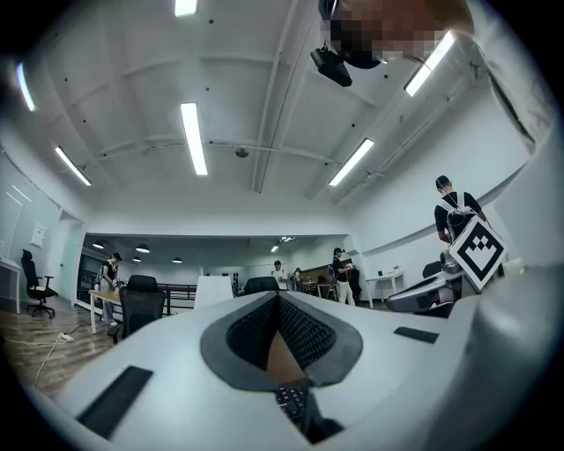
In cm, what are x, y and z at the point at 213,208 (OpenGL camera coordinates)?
(-173.5, 45.9, -319.6)

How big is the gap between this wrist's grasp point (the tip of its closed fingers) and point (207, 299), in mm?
411

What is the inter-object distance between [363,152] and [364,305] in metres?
3.976

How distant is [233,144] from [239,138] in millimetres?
184

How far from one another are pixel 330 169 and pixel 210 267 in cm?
559.9

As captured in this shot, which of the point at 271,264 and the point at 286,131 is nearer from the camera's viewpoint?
the point at 286,131

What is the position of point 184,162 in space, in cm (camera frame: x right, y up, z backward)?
(-233.2, 154.3, -262.2)

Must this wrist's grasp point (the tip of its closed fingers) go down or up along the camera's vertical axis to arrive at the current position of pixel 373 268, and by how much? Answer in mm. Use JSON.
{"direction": "down", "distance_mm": 1199}

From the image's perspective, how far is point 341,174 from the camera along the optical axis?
251.4cm

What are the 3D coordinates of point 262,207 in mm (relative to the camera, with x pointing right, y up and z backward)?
(-518, 512, -3590)

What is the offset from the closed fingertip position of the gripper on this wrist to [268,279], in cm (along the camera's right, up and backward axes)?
(-14.3, -51.8, -124.2)

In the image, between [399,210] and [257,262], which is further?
[257,262]

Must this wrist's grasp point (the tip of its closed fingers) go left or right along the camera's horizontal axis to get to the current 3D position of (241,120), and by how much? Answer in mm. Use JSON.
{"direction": "left", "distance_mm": 725}

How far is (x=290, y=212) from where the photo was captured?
148.24 inches

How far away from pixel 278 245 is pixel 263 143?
4326 millimetres

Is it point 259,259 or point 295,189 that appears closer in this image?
point 295,189

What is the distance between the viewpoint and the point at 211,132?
2116 millimetres

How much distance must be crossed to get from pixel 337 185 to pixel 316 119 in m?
2.120

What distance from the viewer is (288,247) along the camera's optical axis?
6.307m

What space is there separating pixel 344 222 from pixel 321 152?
240.3cm

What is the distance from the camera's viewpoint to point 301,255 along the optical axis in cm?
633.6

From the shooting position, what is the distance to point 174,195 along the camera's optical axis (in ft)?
9.821

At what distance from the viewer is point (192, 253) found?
16.281 ft

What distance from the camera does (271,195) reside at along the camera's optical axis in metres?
3.823

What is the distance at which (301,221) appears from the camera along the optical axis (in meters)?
3.762

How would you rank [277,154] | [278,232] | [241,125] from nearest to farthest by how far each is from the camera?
[241,125], [277,154], [278,232]

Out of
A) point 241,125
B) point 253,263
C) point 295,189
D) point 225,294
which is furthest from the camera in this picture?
point 253,263
